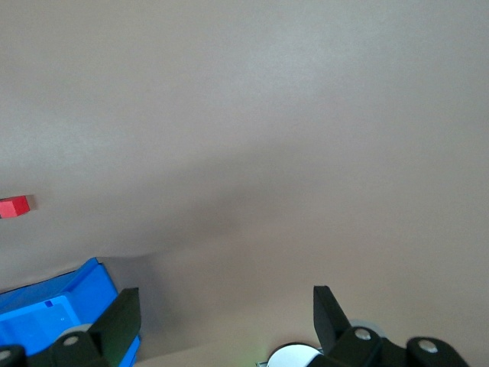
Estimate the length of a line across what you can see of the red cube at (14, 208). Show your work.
Actual size ~ 4.0 cm
Edges: (13, 196), (15, 216)
Apparent size = sqrt((15 - 13)**2 + (216 - 196)**2) = 20 px
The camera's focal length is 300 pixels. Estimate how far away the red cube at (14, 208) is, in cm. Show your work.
Distance from the camera = focal length * actual size / apparent size = 300 * 4.0 / 20 = 60.0 cm
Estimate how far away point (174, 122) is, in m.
0.574
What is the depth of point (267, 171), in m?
0.591
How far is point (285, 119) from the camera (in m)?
0.563
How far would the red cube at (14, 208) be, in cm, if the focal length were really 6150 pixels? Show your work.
Distance from the camera = focal length * actual size / apparent size = 6150 * 4.0 / 20 = 1230.0 cm
